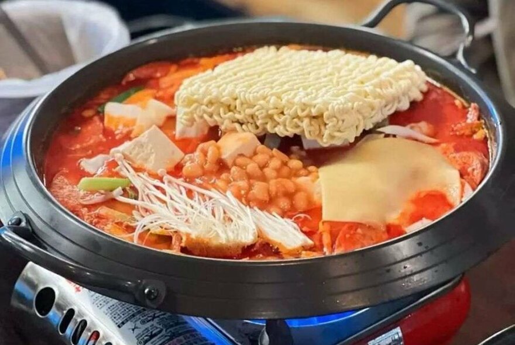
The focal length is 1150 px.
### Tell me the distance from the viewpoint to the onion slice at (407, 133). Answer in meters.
0.647m, roughly.

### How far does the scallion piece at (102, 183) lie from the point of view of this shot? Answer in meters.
Roughly 0.614m.

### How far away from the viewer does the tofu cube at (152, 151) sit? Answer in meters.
I'd say 0.634m.

